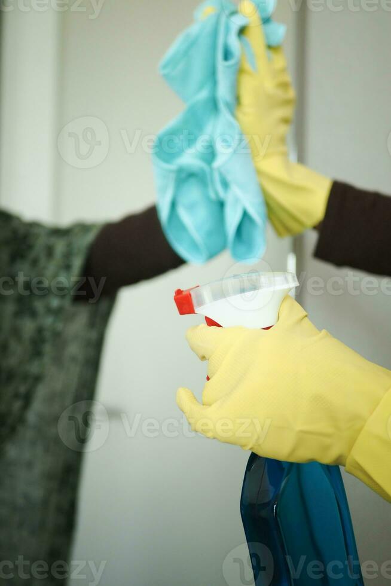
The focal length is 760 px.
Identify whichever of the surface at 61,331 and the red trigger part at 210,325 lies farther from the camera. The surface at 61,331
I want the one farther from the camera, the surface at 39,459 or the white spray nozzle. The surface at 39,459
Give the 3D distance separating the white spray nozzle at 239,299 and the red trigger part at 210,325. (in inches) Roughly 2in
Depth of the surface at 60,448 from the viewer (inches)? Roughly 34in
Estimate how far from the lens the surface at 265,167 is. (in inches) Roughly 30in
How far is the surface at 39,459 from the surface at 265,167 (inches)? Roughly 16in
